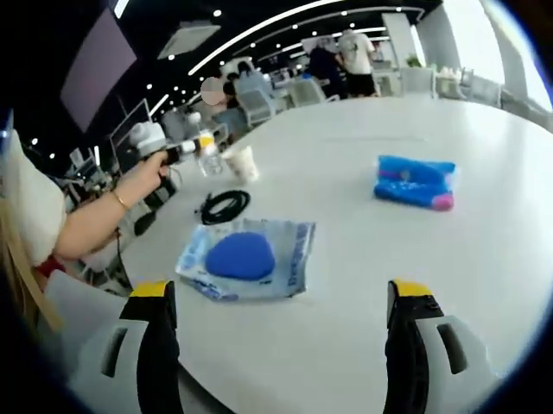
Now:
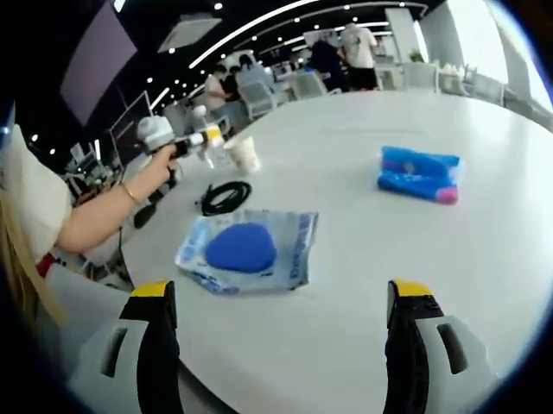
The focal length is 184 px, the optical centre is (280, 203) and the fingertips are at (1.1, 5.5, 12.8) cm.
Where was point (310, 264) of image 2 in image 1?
[307, 273]
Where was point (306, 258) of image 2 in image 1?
[303, 267]
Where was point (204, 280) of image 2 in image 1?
[204, 288]
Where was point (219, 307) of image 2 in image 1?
[219, 314]
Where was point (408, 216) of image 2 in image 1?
[404, 223]
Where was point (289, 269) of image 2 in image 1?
[287, 278]
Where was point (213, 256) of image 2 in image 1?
[213, 264]
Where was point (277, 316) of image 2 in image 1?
[276, 323]
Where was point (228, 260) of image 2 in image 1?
[227, 268]
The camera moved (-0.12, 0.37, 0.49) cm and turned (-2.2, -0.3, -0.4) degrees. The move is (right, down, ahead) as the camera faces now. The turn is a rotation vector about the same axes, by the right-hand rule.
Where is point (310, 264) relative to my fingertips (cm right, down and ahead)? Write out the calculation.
Match in image 1: (307, 273)
Lens distortion: small
Without the rotation = (307, 273) rotated by (2.2, 0.3, 0.4) degrees = (307, 265)
Shift in x = 307 - 310 = -3 px, too small to triangulate
Estimated depth ≈ 19.4 cm
Right of the camera ≈ 3.3 cm
Down from the camera ≈ 6.7 cm
From the fingertips = (right, down, depth) - fingertips = (3.3, 6.7, 19.4) - (1.1, 5.5, 12.8) = (2.2, 1.2, 6.6) cm
Would the fingertips close on that exact spot? no
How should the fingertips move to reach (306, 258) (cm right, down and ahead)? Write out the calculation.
Match in image 1: (303, 267)
Lens distortion: small
Without the rotation = (303, 267) rotated by (2.2, 0.3, 0.4) degrees = (303, 259)
Shift in x = 303 - 306 = -3 px, too small to triangulate
Estimated depth ≈ 17.4 cm
Right of the camera ≈ 2.6 cm
Down from the camera ≈ 5.4 cm
From the fingertips = (right, down, depth) - fingertips = (2.6, 5.4, 17.4) - (1.1, 5.5, 12.8) = (1.5, -0.1, 4.6) cm
Would the fingertips close on that exact spot? no
